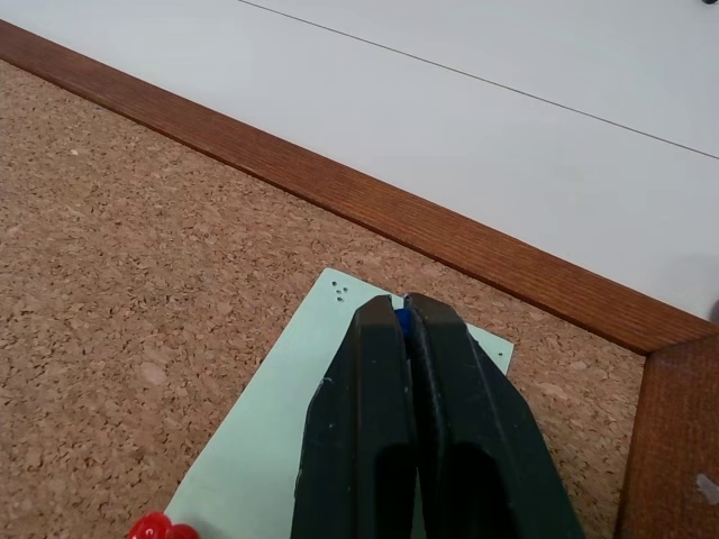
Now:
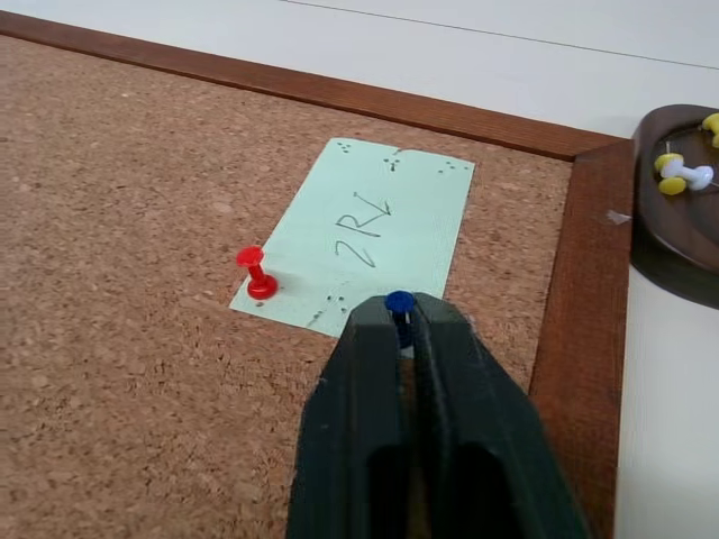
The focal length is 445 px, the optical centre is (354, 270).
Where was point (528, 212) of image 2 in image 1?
[577, 448]
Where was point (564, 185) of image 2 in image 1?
[632, 400]
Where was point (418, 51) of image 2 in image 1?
[458, 116]
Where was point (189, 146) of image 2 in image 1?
[134, 252]
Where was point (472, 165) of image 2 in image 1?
[509, 348]
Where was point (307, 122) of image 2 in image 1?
[296, 233]
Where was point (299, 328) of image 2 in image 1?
out of view
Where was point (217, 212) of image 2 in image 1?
[142, 382]
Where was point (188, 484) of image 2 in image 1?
out of view
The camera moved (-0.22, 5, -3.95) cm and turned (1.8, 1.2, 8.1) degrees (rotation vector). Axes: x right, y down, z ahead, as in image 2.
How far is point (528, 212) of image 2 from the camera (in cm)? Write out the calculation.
In image 1: (577, 448)
Lens distortion: small
Without the rotation = (577, 448) rotated by (-1.8, -1.2, -8.1) degrees = (592, 430)
Shift in y = 430 - 212 = 218 px
Pixels from centre = 430 - 270 = 160 px
Depth = (focal length · move down - pixels from centre · move ahead) / shift = (445 · 5 - 160 · (-3.95)) / 218 = (2225 - (-632)) / 218 = 2857 / 218 = 13.1 cm
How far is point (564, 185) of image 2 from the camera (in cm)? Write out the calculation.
In image 1: (632, 400)
Lens distortion: small
Without the rotation = (632, 400) rotated by (-1.8, -1.2, -8.1) degrees = (638, 374)
Shift in y = 374 - 185 = 189 px
Pixels from centre = 374 - 270 = 104 px
Depth = (focal length · move down - pixels from centre · move ahead) / shift = (445 · 5 - 104 · (-3.95)) / 189 = (2225 - (-410.8)) / 189 = 2635.8 / 189 = 13.9 cm
